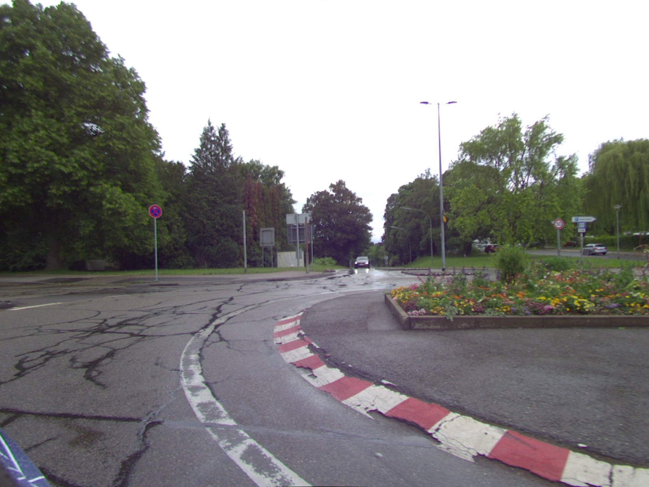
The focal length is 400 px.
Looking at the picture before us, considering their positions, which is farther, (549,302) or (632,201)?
(632,201)

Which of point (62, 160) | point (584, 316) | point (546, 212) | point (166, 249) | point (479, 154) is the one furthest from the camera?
point (479, 154)

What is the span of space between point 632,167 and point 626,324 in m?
56.9

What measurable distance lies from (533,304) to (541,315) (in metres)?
0.23

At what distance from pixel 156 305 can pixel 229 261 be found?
984 inches

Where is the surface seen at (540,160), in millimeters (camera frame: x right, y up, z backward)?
(23495, 8758, -44092)

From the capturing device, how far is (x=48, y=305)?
1055cm

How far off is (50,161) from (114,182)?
133 inches

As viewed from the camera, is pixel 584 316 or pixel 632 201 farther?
pixel 632 201

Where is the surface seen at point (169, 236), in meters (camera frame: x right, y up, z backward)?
(-11.14, 0.47, -29.14)

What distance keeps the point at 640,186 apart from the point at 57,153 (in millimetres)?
62318

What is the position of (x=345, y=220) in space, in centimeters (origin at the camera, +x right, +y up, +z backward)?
(403, 408, -7589)

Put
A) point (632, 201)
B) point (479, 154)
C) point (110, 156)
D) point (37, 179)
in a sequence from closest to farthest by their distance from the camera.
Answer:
1. point (37, 179)
2. point (110, 156)
3. point (479, 154)
4. point (632, 201)

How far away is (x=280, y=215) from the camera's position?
47420 mm

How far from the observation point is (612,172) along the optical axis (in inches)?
2030

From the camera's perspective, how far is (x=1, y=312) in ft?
30.8

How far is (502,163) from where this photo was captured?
44.3 meters

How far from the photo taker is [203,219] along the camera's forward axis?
34.5 meters

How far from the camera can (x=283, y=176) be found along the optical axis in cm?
5498

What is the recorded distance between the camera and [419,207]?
7745 centimetres

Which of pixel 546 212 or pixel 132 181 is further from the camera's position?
pixel 546 212

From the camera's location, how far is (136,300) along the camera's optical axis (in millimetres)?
11532

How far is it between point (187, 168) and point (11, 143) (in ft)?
48.6
